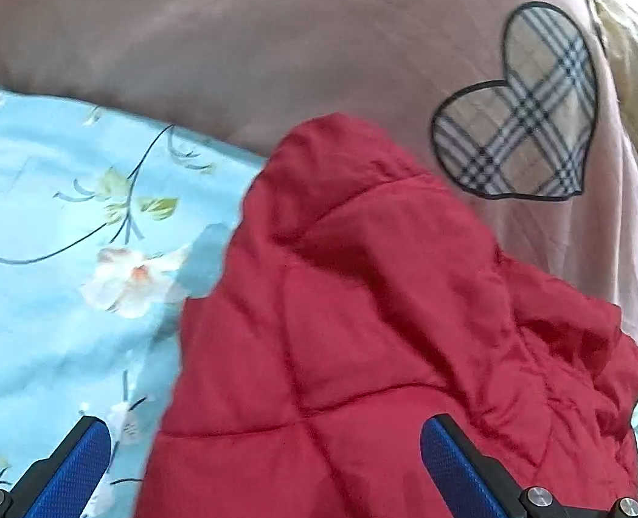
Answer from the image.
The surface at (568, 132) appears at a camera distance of 0.33 m.
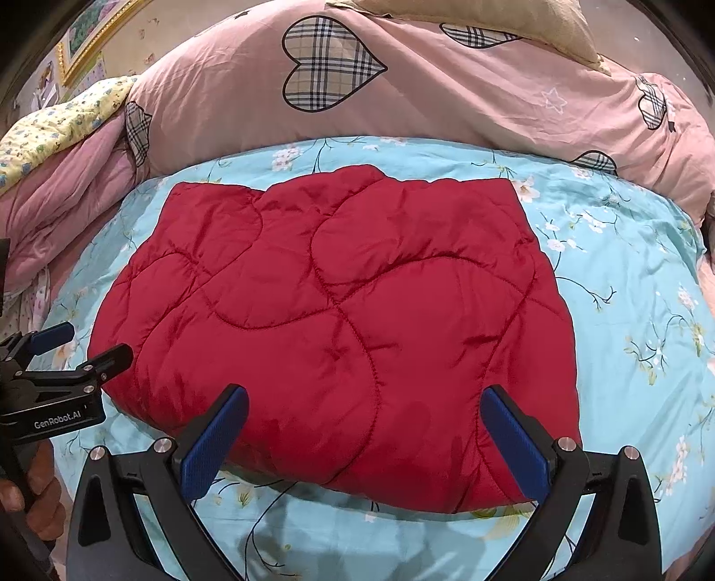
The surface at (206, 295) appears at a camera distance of 0.18 m.
